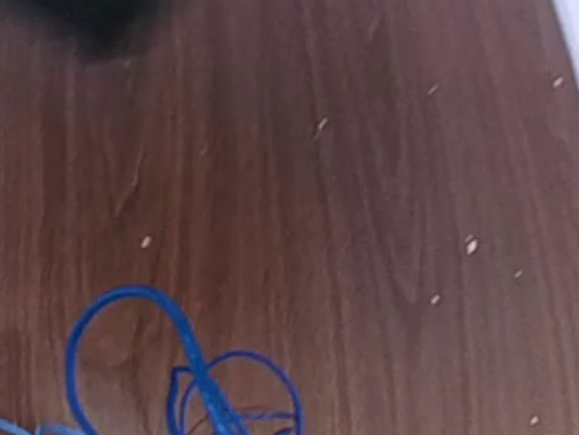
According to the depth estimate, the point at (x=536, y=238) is fifty-two centimetres from the camera.
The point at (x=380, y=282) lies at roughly forty-four centimetres from the camera.
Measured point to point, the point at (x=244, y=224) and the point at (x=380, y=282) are ten centimetres apart.
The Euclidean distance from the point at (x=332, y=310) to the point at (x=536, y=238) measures twenty centimetres.
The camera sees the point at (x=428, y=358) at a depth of forty-four centimetres.
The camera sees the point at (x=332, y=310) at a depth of forty-two centimetres.
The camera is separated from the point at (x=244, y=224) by forty-two centimetres.
